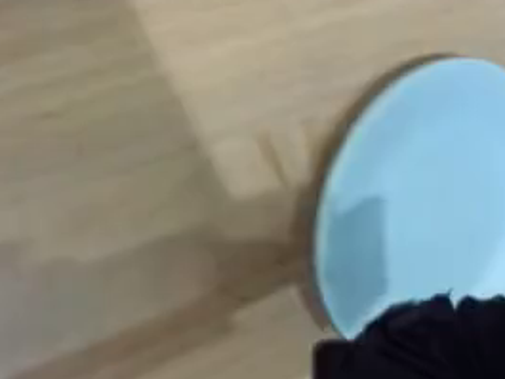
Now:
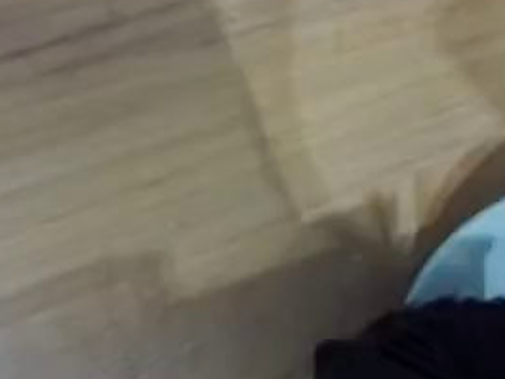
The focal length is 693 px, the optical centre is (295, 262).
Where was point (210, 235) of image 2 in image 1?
[107, 163]
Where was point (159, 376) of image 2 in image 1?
[72, 288]
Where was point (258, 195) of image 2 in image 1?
[148, 130]
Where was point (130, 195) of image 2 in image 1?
[30, 123]
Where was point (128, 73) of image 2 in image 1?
[18, 20]
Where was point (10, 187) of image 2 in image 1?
out of view
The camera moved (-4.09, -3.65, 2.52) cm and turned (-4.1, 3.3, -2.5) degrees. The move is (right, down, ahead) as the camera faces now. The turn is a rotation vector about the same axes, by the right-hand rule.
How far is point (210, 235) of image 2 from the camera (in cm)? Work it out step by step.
Match in image 1: (107, 163)
Lens distortion: small
Without the rotation = (107, 163) rotated by (4.1, -3.3, 2.5) degrees = (66, 100)
Shift in x = 66 - 210 = -144 px
Pixels from centre = 66 - 295 = -229 px
Depth = (focal length * move right - pixels from centre * move ahead) / shift = (693 * (-4.09) - (-229) * 2.52) / (-144) = (-2834.37 - (-577.08)) / (-144) = -2257.29 / (-144) = 15.7 cm
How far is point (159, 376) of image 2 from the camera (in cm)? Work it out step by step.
Match in image 1: (72, 288)
Lens distortion: small
Without the rotation = (72, 288) rotated by (4.1, -3.3, 2.5) degrees = (27, 228)
Shift in y = 228 - 376 = -148 px
Pixels from centre = 228 - 262 = -34 px
Depth = (focal length * move down - pixels from centre * move ahead) / shift = (693 * (-3.65) - (-34) * 2.52) / (-148) = (-2529.45 - (-85.68)) / (-148) = -2443.77 / (-148) = 16.5 cm
